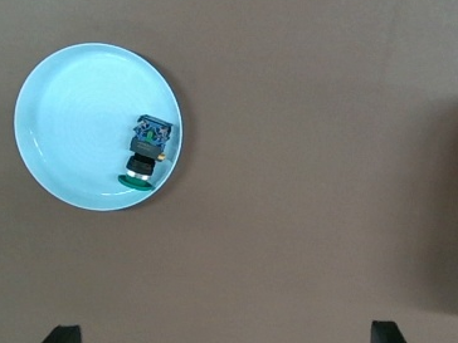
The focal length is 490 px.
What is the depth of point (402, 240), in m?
0.56
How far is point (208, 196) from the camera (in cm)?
55.8
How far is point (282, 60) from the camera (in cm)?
52.8
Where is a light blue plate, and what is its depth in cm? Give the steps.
Pixel: (82, 101)
Opposite edges: (98, 43), (98, 210)
Apparent size = 210 − 43 = 167 px
Real size ≈ 18.5 cm
Depth = focal length × real size ÷ apparent size = 490 × 18.5 ÷ 167 = 54.3 cm
